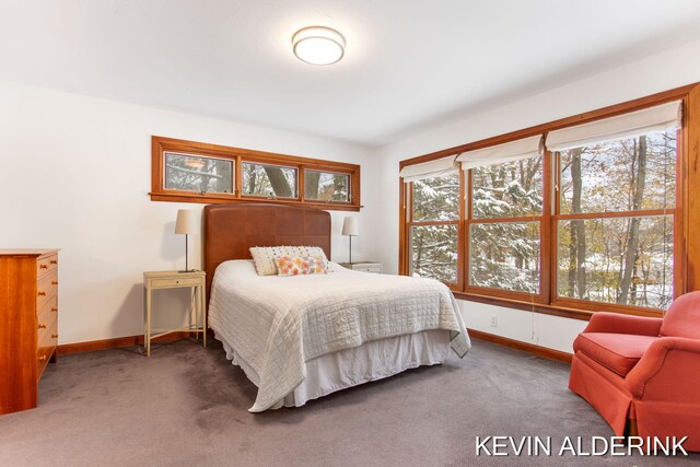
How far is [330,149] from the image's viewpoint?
15.8 feet

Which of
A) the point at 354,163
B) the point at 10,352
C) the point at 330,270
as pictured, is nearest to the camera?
the point at 10,352

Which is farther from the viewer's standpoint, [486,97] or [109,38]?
[486,97]

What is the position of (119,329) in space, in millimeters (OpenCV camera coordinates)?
(-2287, 956, 3424)

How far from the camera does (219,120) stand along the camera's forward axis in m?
3.96

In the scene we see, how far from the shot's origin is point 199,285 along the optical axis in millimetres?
3438

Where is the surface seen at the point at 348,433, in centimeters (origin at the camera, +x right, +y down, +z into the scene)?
(-1, 110, 189)

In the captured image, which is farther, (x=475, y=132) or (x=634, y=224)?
(x=475, y=132)

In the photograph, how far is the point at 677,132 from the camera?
2521mm

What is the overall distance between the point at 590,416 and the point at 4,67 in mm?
4878

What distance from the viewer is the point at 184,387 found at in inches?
97.0

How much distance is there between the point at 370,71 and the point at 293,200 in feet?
7.02

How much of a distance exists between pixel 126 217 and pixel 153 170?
0.55 metres

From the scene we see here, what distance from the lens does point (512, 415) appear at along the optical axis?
6.89ft

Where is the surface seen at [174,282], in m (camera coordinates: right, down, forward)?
(-1.65, 0.46, 3.24)

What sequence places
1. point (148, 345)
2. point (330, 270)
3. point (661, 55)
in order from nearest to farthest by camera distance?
point (661, 55)
point (148, 345)
point (330, 270)

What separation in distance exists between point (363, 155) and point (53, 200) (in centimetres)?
363

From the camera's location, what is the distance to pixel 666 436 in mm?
1727

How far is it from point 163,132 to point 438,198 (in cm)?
325

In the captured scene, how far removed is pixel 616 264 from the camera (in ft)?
9.32

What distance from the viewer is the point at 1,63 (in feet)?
8.80

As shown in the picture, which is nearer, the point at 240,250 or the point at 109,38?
the point at 109,38

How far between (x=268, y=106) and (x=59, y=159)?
6.48ft
